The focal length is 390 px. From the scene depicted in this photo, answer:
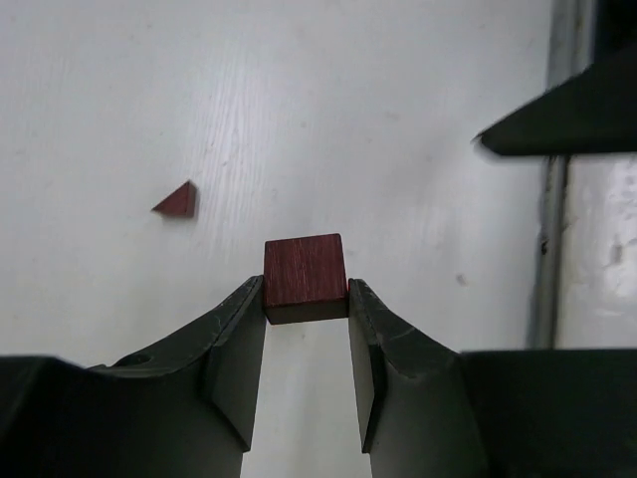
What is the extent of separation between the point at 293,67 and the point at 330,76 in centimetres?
3.7

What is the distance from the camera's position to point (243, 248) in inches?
13.98

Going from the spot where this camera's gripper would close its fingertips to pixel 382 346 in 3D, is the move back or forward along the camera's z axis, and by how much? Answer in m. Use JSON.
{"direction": "back", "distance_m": 0.067}

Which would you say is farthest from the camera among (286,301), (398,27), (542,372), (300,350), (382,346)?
(398,27)

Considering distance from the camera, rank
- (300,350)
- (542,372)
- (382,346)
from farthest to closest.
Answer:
(300,350)
(382,346)
(542,372)

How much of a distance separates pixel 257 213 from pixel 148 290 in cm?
11.8

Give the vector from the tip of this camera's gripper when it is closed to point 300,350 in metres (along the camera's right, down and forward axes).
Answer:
(-0.014, 0.080, 0.206)

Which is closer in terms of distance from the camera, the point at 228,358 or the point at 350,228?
the point at 228,358

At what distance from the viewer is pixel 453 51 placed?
38.8 centimetres

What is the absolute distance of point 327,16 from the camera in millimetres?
376

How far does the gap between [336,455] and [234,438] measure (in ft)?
0.979

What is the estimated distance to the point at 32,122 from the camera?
0.342 m

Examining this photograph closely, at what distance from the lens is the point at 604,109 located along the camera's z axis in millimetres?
116

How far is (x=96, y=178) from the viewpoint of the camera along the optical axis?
13.59 inches

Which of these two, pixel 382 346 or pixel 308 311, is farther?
pixel 308 311

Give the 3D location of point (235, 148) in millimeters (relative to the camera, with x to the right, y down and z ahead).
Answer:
(-79, -88, 360)

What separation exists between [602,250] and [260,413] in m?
0.367

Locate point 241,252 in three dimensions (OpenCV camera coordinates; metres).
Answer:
(-0.073, 0.007, 0.355)

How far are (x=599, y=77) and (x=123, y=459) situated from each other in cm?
16.1

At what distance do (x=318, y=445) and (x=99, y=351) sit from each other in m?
0.212

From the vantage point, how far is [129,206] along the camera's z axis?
1.138 ft

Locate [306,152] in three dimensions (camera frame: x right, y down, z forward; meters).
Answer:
(-0.014, -0.086, 0.366)

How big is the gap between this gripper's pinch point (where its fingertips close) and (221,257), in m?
0.220

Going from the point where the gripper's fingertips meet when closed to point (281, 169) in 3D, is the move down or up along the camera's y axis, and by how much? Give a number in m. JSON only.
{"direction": "up", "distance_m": 0.086}

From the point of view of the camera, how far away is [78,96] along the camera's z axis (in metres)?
0.347

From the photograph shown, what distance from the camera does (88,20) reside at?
352mm

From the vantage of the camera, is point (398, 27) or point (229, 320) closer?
point (229, 320)
